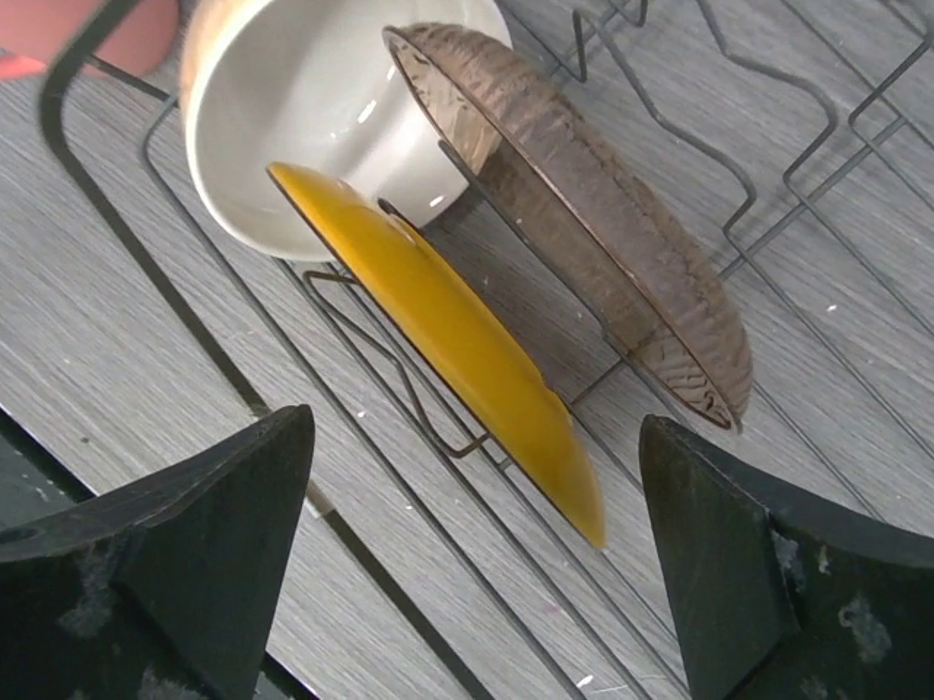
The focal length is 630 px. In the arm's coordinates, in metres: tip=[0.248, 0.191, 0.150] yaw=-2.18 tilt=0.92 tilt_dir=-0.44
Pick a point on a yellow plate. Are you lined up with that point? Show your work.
Yellow plate: pixel (426, 298)
Going straight down, the gripper lands at: (539, 396)
Error right in the image ≈ -0.006 m
Error up in the image ≈ 0.028 m
Image right, in the arm's axes = (cos(yaw), sin(yaw)) = (cos(-2.18), sin(-2.18)) = (-0.572, -0.820)
Image up, in the arm's axes = (-sin(yaw), cos(yaw)) = (0.820, -0.572)
Move = error right * image right + error up * image up = -0.006 * (-0.572, -0.820) + 0.028 * (0.820, -0.572) = (0.026, -0.011) m
New position = tip + move = (0.248, 0.191) + (0.026, -0.011) = (0.274, 0.180) m
Length of the move = sqrt(0.026^2 + (-0.011)^2) = 0.028 m
Lined up (within 0.02 m)? 0.028 >= 0.02, so no
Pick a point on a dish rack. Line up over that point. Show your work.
Dish rack: pixel (378, 349)
Going straight down, the gripper lands at: (539, 396)
Error right in the image ≈ -0.075 m
Error up in the image ≈ 0.021 m
Image right, in the arm's axes = (cos(yaw), sin(yaw)) = (cos(-2.18), sin(-2.18)) = (-0.572, -0.820)
Image up, in the arm's axes = (-sin(yaw), cos(yaw)) = (0.820, -0.572)
Move = error right * image right + error up * image up = -0.075 * (-0.572, -0.820) + 0.021 * (0.820, -0.572) = (0.060, 0.049) m
New position = tip + move = (0.248, 0.191) + (0.060, 0.049) = (0.308, 0.240) m
Length of the move = sqrt(0.060^2 + 0.049^2) = 0.077 m
Lined up already (within 0.02 m)? 0.077 >= 0.02, so no
